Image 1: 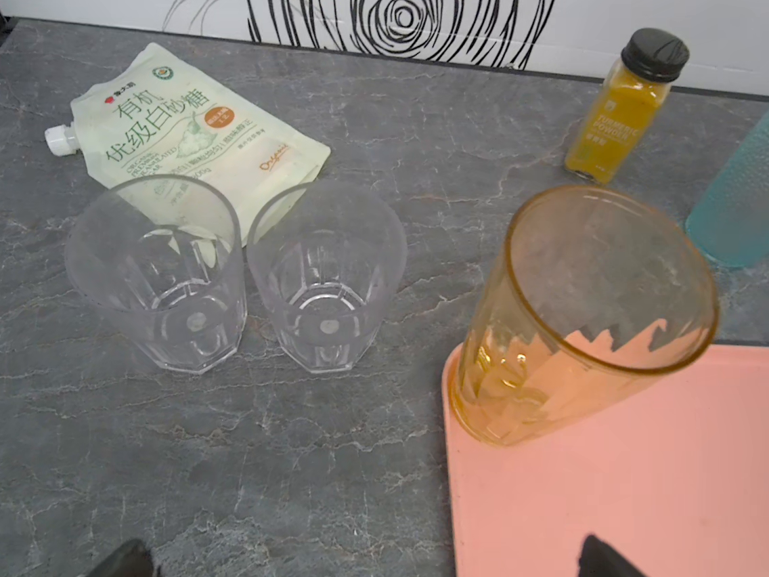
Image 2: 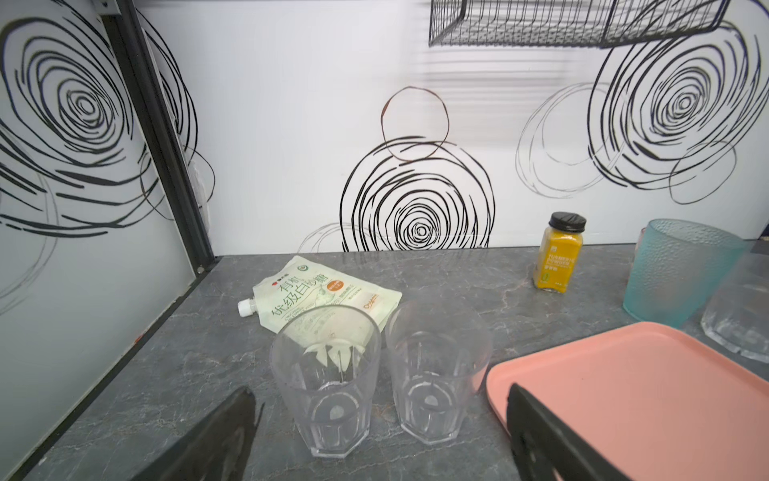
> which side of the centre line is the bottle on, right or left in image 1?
right
